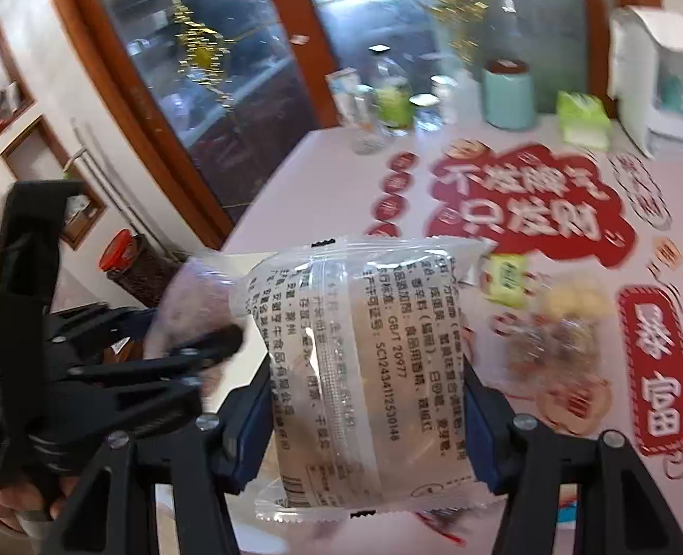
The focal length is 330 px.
pixel column 505, row 389 vs pixel column 637, row 211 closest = pixel column 505, row 389
estimated depth of pixel column 369, row 185 = 21.9 in
pixel column 524, row 22 → pixel column 369, row 185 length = 19.7 in
depth at pixel column 524, row 22 = 16.9 in
pixel column 214, row 417 depth (from camera) = 3.1 in
d(pixel column 637, row 211, pixel column 311, row 26) = 29.1 in
less depth (pixel column 156, row 289 vs pixel column 311, row 26) = pixel column 311, row 26
